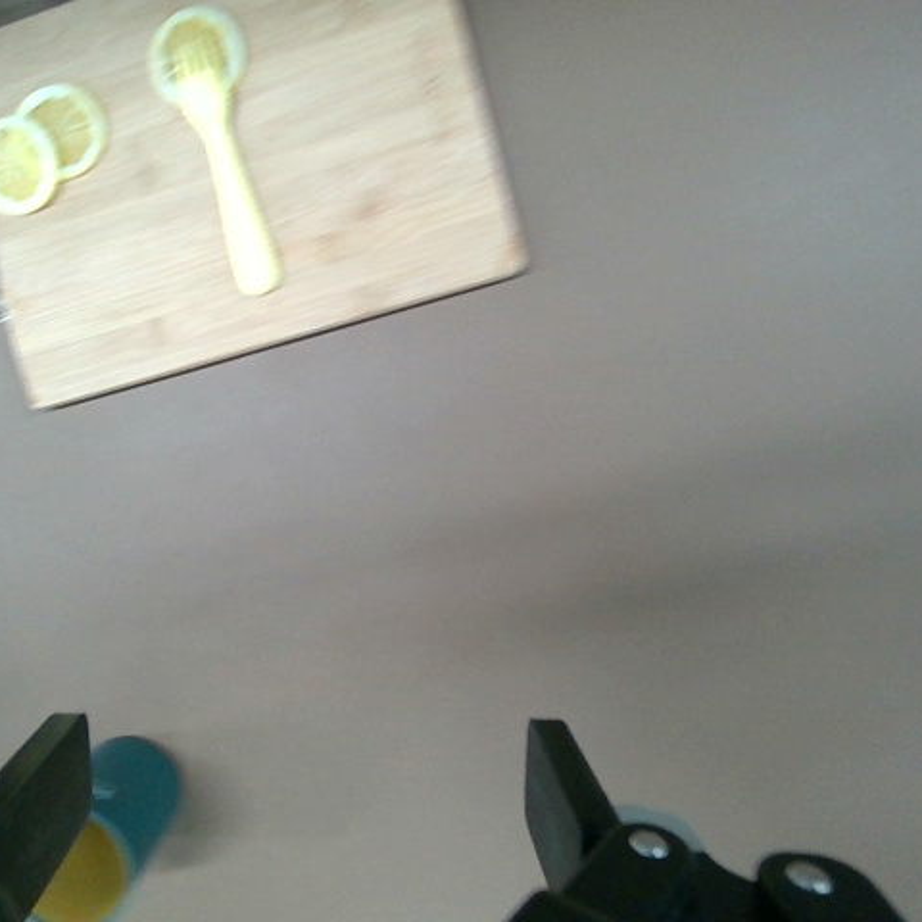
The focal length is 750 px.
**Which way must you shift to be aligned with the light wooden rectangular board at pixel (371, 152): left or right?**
right

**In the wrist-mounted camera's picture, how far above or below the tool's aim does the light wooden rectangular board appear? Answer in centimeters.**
up by 21.7

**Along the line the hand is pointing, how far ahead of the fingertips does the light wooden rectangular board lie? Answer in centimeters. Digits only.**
32.4

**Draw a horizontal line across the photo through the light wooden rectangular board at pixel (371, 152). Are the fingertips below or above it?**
below

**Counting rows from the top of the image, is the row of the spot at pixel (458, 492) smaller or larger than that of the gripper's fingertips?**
smaller

